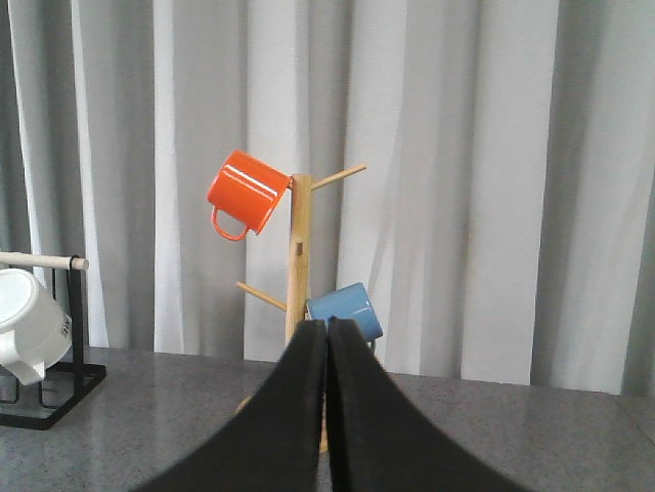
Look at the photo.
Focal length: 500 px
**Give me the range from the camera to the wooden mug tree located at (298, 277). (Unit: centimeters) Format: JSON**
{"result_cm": 54.4}

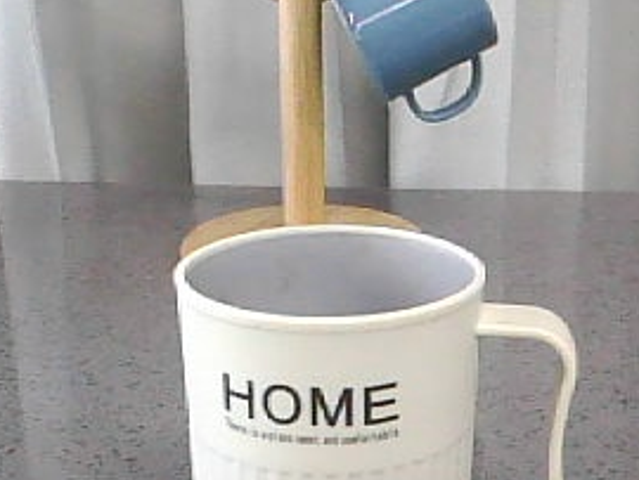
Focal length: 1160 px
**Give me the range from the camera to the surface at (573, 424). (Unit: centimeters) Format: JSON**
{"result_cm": 43.6}

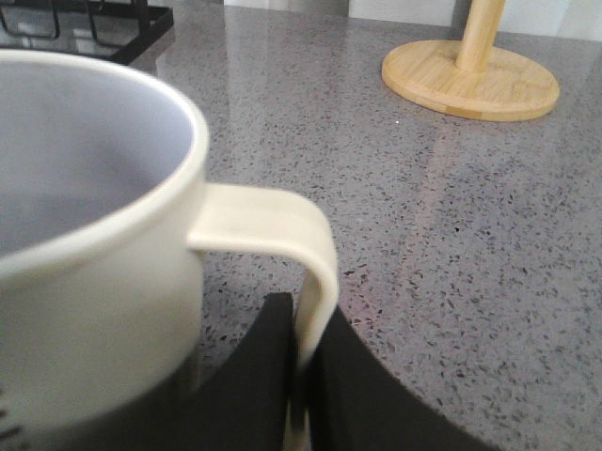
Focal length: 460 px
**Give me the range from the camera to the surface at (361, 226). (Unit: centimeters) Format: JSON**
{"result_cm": 21.8}

